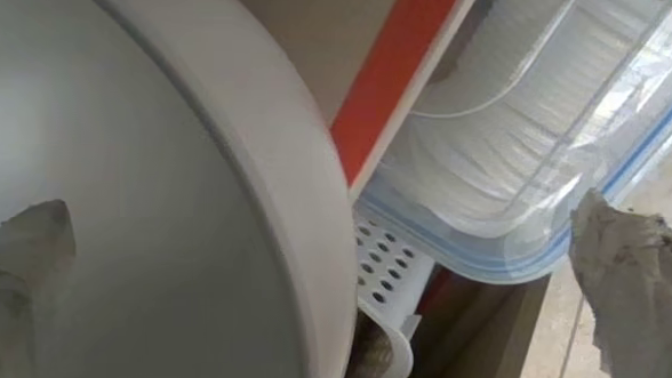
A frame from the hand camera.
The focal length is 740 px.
* **viewer distance to the spot at 412,66:** 142 mm
* **more remote of the spot at 617,58 and the spot at 264,183:** the spot at 617,58
* **the spot at 410,145 depth (from camera):** 382 mm
* **the spot at 487,16 distance from lens:** 350 mm
